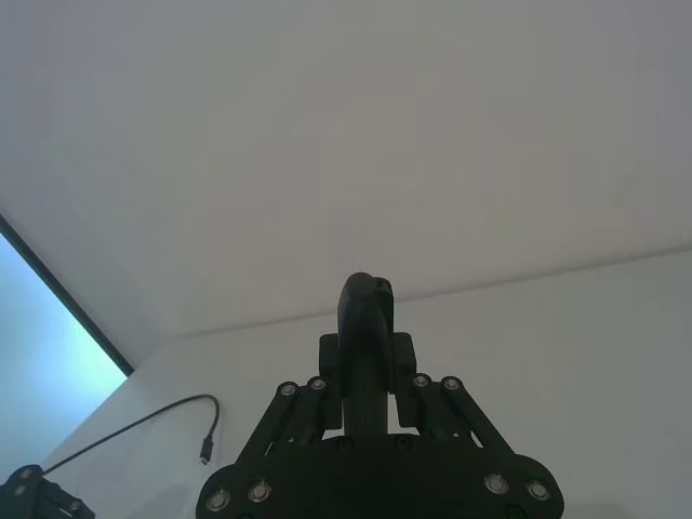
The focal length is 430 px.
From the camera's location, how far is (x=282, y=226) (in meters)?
0.52

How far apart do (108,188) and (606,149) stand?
60.1cm

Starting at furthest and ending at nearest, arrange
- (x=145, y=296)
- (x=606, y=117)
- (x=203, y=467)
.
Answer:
1. (x=145, y=296)
2. (x=203, y=467)
3. (x=606, y=117)

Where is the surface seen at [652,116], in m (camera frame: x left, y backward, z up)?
(-0.234, -0.323, 0.109)

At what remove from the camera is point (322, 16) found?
36.2 cm

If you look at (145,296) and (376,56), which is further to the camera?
(145,296)

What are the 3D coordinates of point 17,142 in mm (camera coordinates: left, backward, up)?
(476, -612, 169)

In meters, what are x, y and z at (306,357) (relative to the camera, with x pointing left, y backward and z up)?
(0.048, -0.514, -0.119)

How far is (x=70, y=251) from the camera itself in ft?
2.37

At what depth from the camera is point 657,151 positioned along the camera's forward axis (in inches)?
13.23

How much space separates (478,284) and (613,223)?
0.14 meters

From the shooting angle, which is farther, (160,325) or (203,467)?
(160,325)

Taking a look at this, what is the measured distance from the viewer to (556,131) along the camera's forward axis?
1.154 ft

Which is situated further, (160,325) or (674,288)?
(160,325)

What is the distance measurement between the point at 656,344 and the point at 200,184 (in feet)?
1.59

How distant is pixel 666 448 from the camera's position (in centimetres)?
24.6

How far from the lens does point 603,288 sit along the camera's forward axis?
376 mm

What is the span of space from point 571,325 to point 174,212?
0.48m

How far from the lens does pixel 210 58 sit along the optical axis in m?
0.42

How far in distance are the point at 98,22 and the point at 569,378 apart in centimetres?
56.6

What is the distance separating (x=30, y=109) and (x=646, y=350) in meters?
0.74

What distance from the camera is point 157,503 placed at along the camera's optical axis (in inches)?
16.54

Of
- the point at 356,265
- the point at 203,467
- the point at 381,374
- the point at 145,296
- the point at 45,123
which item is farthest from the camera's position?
the point at 145,296
